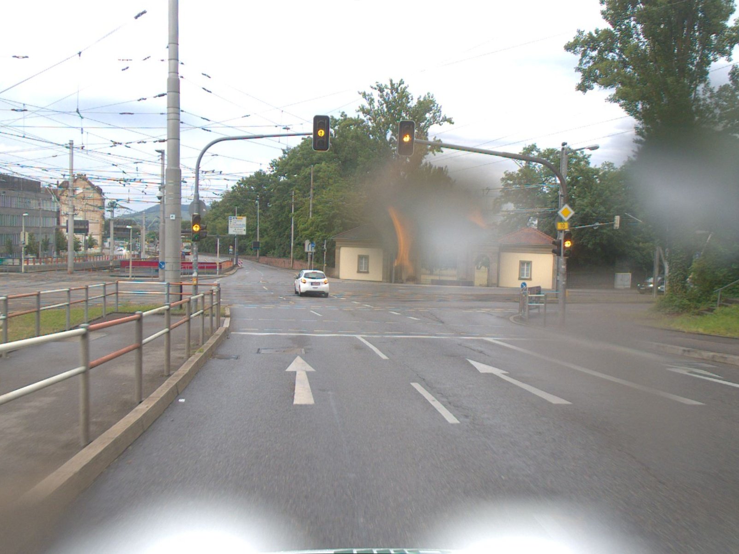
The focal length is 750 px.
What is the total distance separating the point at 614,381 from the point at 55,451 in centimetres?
864

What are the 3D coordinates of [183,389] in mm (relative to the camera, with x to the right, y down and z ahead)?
(-2415, 1392, 9645)

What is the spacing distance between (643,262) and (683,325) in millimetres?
58488

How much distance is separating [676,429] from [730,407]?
200 cm

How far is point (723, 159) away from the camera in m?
31.6

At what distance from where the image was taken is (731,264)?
2900cm

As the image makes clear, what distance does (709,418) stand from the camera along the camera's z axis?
341 inches

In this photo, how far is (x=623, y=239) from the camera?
7137cm

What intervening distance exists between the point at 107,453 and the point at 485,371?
8.01 meters

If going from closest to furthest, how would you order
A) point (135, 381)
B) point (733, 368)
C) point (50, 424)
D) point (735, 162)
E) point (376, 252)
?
point (50, 424) < point (135, 381) < point (733, 368) < point (735, 162) < point (376, 252)

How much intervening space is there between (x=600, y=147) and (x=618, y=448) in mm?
39852

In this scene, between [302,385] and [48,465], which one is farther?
[302,385]

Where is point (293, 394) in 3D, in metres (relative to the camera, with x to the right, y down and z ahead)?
(-1.03, 1.52, 10.16)

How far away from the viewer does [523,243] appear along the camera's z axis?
2857 inches

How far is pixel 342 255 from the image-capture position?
77629 millimetres

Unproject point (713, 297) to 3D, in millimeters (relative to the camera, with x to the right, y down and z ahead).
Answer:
(13494, 762, 29571)

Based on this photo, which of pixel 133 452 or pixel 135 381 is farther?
pixel 135 381

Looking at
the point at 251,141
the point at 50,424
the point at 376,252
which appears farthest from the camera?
the point at 376,252

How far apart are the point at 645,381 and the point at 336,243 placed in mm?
66082

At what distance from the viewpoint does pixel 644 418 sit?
8697mm

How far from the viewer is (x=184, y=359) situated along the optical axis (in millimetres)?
12574

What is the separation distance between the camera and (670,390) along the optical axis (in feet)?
38.1

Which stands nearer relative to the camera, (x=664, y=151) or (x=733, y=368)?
(x=733, y=368)
